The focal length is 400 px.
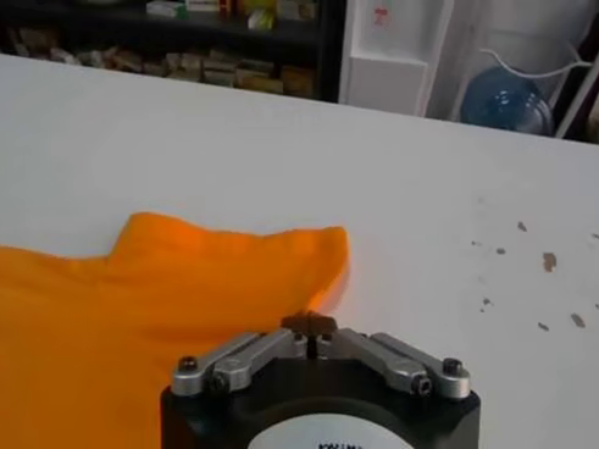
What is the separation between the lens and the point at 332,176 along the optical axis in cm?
31.7

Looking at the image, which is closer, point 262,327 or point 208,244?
point 262,327

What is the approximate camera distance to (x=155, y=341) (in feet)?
0.71

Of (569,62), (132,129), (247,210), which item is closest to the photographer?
(247,210)

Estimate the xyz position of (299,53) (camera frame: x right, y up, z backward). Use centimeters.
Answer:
(-0.1, 72.3, -168.7)

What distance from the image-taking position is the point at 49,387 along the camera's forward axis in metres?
0.20

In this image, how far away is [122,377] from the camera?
20.1 cm

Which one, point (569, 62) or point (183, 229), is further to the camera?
point (569, 62)

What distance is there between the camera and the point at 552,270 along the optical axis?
25.4cm

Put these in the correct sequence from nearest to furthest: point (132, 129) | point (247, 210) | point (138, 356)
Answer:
point (138, 356)
point (247, 210)
point (132, 129)

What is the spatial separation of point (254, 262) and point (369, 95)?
1.22 meters

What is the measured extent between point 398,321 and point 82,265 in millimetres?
198

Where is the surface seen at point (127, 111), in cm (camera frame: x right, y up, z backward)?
(-16.8, 11.0, -38.3)

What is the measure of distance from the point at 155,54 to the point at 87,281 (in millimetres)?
1890

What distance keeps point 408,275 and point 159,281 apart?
6.07 inches

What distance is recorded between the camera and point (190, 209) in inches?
11.36

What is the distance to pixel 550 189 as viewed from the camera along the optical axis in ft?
1.01

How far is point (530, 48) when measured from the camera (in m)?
1.45

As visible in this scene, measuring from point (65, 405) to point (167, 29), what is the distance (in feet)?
5.21

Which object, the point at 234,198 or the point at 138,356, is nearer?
the point at 138,356

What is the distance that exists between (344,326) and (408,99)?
1.24 meters

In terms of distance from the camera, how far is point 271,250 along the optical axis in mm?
261

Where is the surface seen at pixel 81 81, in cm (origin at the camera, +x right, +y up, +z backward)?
(-23.7, 15.5, -42.4)
